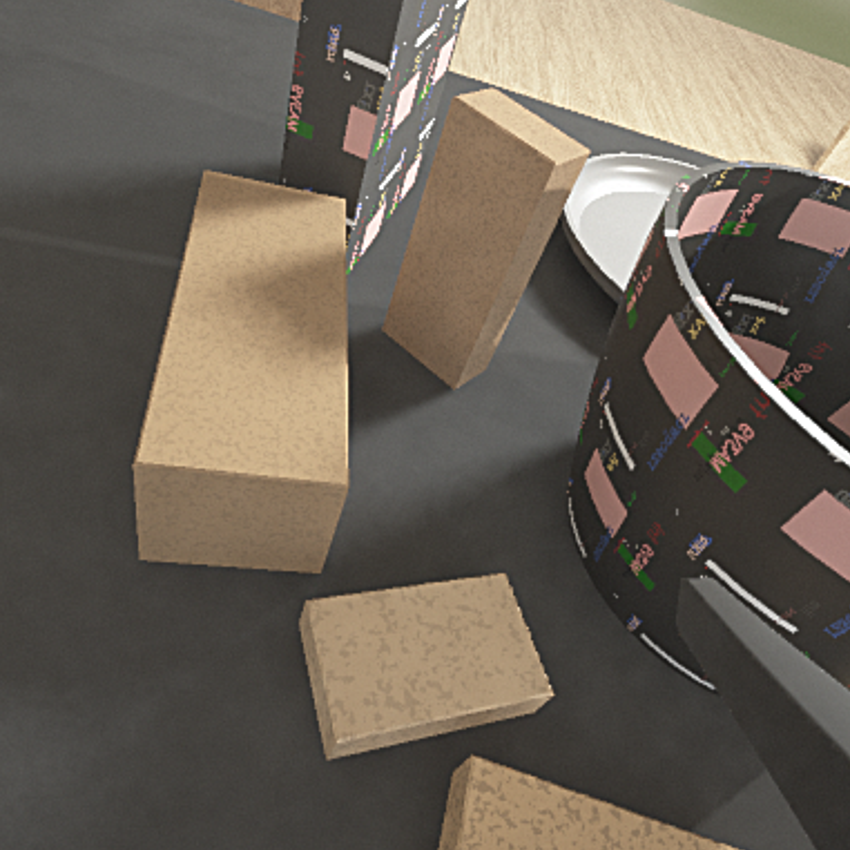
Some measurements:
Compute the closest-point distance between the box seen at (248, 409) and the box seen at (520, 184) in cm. 2.6
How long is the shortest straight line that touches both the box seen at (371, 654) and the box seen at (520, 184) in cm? 9.9
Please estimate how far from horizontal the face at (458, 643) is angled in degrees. 0
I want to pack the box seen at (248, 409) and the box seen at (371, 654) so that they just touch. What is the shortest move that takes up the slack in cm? 1.6
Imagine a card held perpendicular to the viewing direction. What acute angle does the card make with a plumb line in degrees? 45
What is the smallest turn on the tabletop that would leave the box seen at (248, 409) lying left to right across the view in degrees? 85
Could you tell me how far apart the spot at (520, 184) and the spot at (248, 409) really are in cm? 12.0
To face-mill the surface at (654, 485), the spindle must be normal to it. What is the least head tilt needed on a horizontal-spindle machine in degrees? 11
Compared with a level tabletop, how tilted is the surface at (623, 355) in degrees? 81
